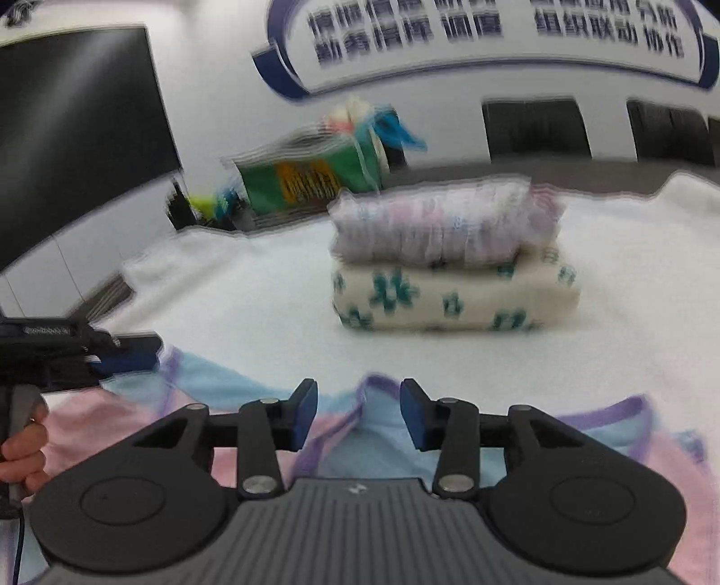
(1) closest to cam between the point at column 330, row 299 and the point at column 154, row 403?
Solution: Should be the point at column 154, row 403.
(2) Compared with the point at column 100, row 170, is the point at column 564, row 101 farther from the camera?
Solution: nope
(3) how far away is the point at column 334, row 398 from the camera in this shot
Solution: 21.0 cm, roughly.
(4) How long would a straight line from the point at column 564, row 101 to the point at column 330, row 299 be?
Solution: Roughly 152.5 cm.
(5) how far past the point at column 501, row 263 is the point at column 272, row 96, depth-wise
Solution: That's about 205.9 cm.
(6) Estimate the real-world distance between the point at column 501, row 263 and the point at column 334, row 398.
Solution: It's about 14.4 cm.
